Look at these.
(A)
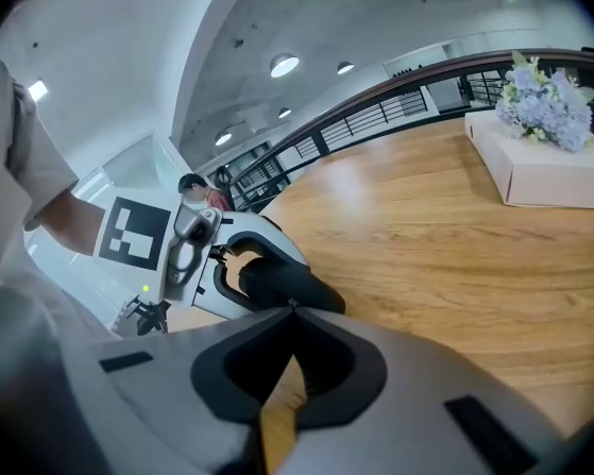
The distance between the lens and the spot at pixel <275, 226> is 17 cm.
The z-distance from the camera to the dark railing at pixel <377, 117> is 397 cm.
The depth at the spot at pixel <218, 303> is 14 cm.
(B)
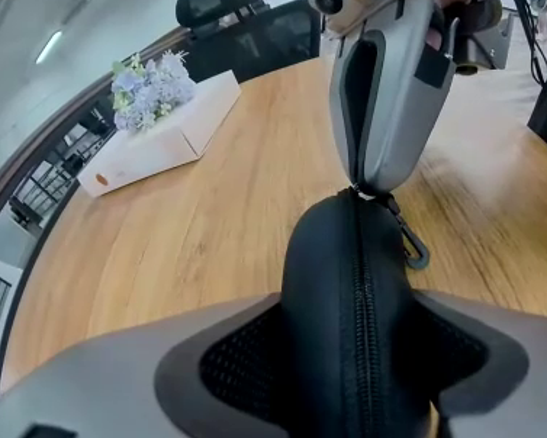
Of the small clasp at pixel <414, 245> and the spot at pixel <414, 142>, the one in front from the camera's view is the spot at pixel <414, 142>.
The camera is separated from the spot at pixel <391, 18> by 7 cm.
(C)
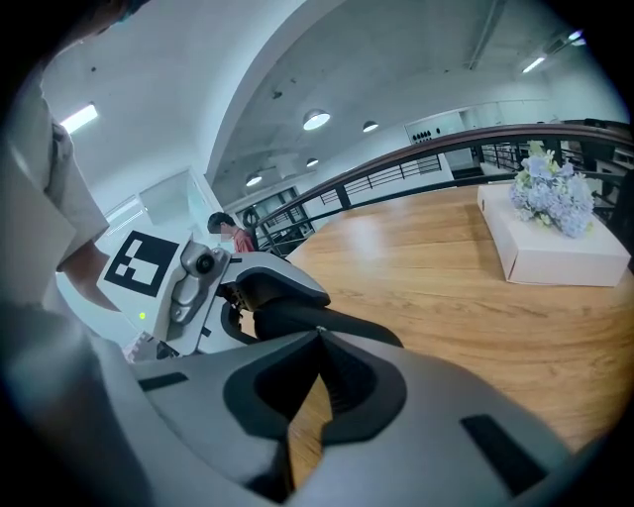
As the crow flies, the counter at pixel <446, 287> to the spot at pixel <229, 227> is 136 cm.
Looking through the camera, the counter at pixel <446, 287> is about 19 cm away.
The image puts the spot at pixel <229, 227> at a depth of 113 cm.
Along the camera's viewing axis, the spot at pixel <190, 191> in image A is 107 cm out.
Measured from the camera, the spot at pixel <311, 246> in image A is 28 cm away.
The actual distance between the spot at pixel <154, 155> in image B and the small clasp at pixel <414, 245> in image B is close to 36 cm.
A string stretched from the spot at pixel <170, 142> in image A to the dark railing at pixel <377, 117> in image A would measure 548 cm.
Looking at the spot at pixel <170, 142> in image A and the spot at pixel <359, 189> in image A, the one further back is the spot at pixel <170, 142> in image A.
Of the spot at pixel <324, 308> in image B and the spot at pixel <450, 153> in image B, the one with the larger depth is the spot at pixel <450, 153> in image B.
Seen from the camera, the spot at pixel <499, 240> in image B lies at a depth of 10 cm.
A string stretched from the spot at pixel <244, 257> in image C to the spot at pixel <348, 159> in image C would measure 616 cm.
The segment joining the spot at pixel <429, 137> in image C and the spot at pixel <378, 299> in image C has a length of 635 cm.
